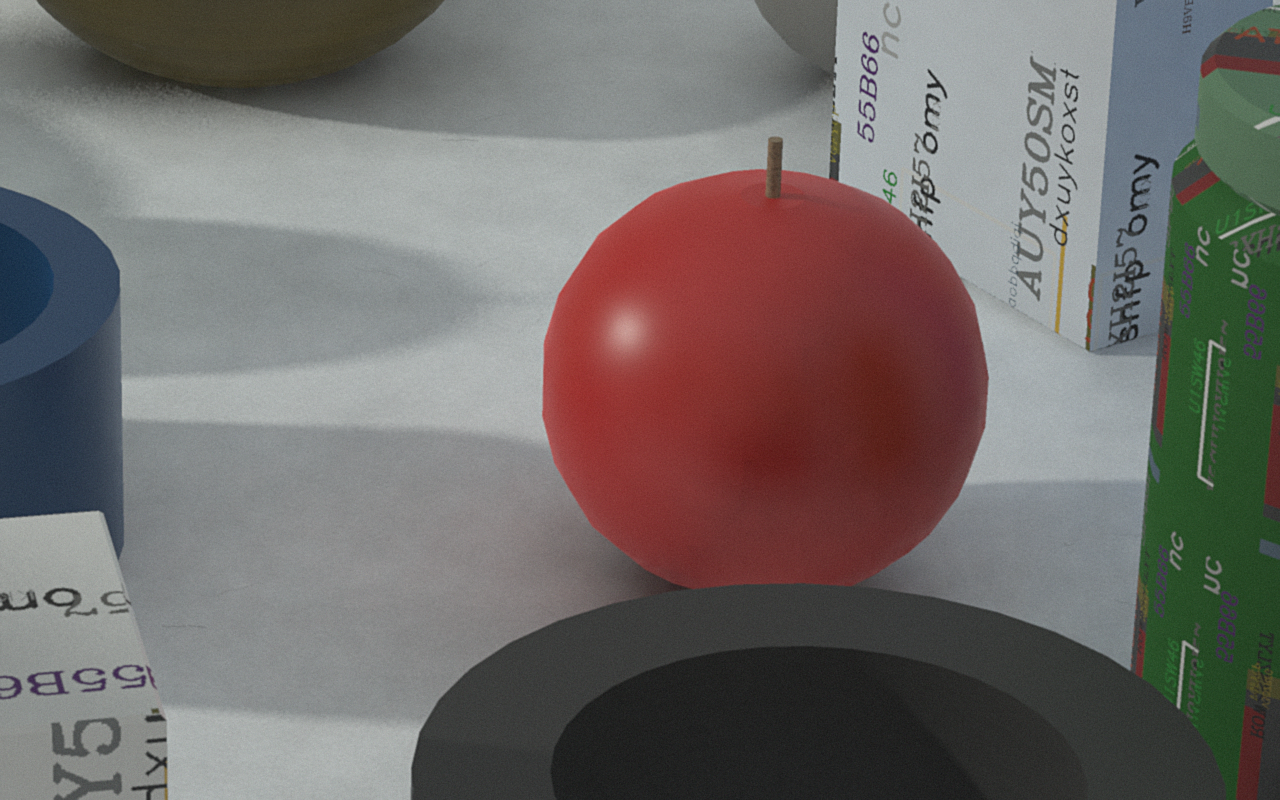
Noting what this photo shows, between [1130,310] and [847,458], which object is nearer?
[847,458]

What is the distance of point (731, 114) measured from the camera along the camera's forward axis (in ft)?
3.487

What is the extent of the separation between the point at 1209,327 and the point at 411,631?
163 mm

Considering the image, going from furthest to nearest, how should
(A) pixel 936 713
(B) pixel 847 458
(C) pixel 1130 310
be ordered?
(C) pixel 1130 310 > (B) pixel 847 458 > (A) pixel 936 713

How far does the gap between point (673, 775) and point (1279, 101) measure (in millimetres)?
134

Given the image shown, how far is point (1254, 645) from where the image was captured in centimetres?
77.7

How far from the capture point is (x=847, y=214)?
85.2 centimetres

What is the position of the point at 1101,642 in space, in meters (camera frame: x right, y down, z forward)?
(0.078, 0.041, 0.864)

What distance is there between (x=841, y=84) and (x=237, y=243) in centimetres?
12.3

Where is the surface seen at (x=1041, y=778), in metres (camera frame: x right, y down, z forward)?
(0.058, 0.055, 0.747)

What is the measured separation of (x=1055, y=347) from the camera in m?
0.967

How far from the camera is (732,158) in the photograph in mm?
1042

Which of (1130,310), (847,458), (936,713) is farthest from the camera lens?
(1130,310)

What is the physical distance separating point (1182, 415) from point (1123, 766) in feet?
0.225

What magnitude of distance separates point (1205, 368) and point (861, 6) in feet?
0.804

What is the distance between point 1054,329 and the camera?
972 millimetres

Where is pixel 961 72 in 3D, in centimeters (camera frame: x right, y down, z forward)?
(6.1, -6.2, 97.7)

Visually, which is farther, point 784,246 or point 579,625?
point 784,246

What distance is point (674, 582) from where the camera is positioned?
2.832 feet

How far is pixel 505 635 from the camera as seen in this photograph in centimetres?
86.0

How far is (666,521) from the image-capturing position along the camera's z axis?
2.771 ft

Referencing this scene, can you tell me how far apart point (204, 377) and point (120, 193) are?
8.5 centimetres
